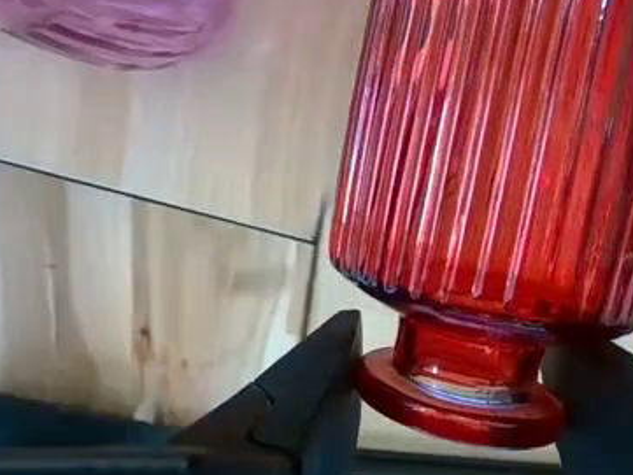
**Question:** Quick check: how far is the point at (412, 293) from the red ribbed vase located at (519, 130)? Use millimetres. Answer in JSON.
**Answer:** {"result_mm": 27}

**Question:** i need the depth for the red ribbed vase located at (519, 130)
Use millimetres. Answer in JSON.
**Answer:** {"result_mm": 73}

**Question:** Can you tell me whether the point at (291, 132) or the point at (412, 293) is closer to the camera? Answer in JSON.
**Answer:** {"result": "point at (412, 293)"}

**Question:** For this image, determine the depth of the point at (444, 144). Use millimetres. Answer in JSON.
**Answer:** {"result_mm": 77}

**Question:** Could you check if the point at (2, 330) is closer to the camera than 200mm? Answer in JSON.
**Answer:** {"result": false}

